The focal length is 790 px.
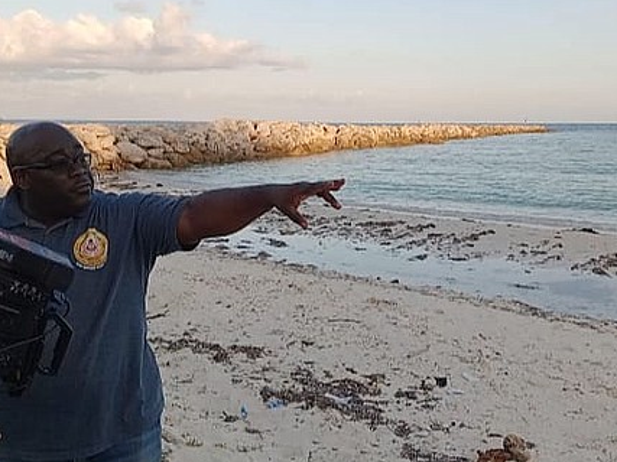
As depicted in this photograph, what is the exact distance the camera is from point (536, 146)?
184ft

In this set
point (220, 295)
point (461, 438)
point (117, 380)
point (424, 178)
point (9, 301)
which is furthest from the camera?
point (424, 178)

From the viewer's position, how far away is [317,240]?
14.9 m

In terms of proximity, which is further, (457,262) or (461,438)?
(457,262)

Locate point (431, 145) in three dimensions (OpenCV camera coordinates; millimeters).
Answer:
(9259, -6478, 59107)

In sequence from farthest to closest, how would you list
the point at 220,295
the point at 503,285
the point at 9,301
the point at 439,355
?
the point at 503,285, the point at 220,295, the point at 439,355, the point at 9,301

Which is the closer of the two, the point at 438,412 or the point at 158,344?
the point at 438,412

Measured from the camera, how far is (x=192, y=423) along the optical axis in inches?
197

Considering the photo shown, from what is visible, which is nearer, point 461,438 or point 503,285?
point 461,438

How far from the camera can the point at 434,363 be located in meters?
6.56

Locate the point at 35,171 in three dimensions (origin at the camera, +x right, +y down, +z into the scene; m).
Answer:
(-0.72, -0.16, 2.12)

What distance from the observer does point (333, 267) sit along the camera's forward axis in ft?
40.0

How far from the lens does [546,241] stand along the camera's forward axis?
14243 millimetres

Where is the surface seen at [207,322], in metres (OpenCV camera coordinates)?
(-0.97, 0.88, 7.66)

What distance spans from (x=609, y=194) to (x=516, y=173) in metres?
7.64

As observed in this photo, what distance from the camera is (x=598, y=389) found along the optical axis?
5.99m

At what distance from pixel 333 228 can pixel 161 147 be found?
2019 centimetres

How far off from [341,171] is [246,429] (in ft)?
96.3

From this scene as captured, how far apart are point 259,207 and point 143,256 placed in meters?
0.41

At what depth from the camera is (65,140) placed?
214 cm

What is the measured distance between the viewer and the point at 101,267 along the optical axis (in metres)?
2.14

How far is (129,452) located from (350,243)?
1249cm

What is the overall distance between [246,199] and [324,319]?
6.01 m
